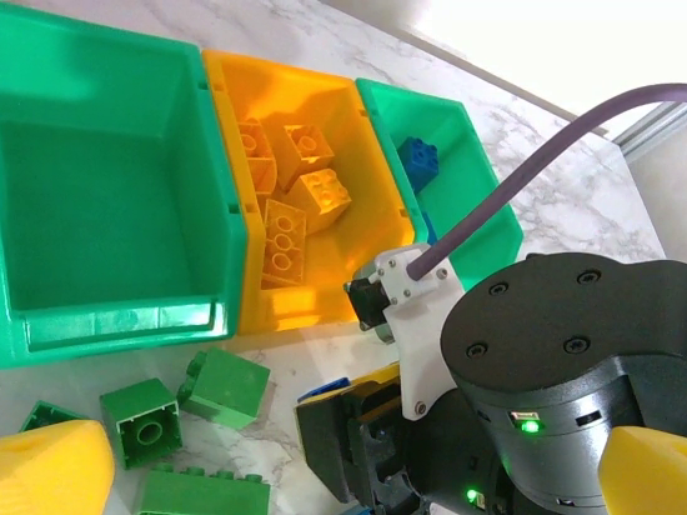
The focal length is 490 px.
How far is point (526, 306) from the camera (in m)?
0.140
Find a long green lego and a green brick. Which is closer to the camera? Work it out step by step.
Long green lego: at (186, 494), depth ≈ 24.0 cm
Green brick: at (222, 388), depth ≈ 27.2 cm
Depths: 24.0 < 27.2
Closer to the camera: long green lego
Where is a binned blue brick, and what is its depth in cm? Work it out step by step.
Position in the image: (417, 155)
Edges: (411, 137), (429, 180)
Size in the image = √((429 - 411)² + (180 - 137)²) = 47 px
True size ≈ 4.2 cm
Depth = focal length × true size / size in the image = 490 × 4.2 / 47 = 43.8 cm
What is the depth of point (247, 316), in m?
0.289
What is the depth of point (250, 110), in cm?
35.4
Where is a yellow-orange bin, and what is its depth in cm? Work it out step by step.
Position in the image: (279, 96)
Edges: (298, 69), (331, 321)
Size in the image = √((331 - 298)² + (321 - 69)²) = 254 px
True size ≈ 18.0 cm
Depth = focal length × true size / size in the image = 490 × 18.0 / 254 = 34.7 cm
